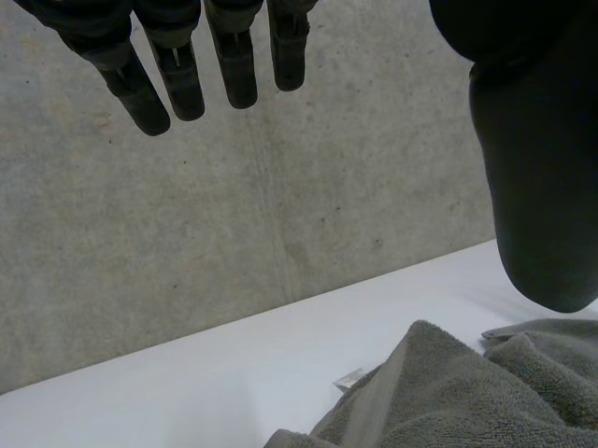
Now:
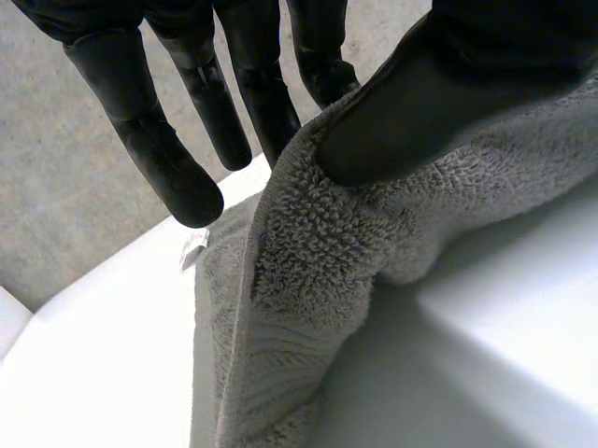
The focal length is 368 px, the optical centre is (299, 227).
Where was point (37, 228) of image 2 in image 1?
[14, 322]
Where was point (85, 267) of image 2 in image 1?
[47, 369]
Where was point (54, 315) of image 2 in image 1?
out of view
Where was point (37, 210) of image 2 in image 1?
[20, 306]
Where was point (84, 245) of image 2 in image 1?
[54, 347]
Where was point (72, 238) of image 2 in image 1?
[45, 338]
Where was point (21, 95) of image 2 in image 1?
[44, 201]
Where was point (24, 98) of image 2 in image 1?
[47, 204]
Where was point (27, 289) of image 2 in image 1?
out of view
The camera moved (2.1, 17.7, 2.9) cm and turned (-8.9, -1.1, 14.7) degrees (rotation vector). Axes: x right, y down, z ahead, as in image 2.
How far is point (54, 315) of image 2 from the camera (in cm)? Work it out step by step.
Match in image 1: out of view, so can't triangulate
Depth ≈ 53.4 cm
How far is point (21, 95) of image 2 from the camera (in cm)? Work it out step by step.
Match in image 1: (44, 201)
Lens distortion: small
With the camera's turn undone = (44, 201) rotated by (8.9, 1.1, -14.7) degrees = (46, 209)
Shift in y = 209 − 95 = 114 px
Pixels from centre = 209 − 227 = -18 px
Depth = (focal length × move down − pixels from centre × move ahead) / shift = (368 × 17.7 − (-18) × 2.9) / 114 = (6513.6 − (-52.2)) / 114 = 6565.8 / 114 = 57.6 cm
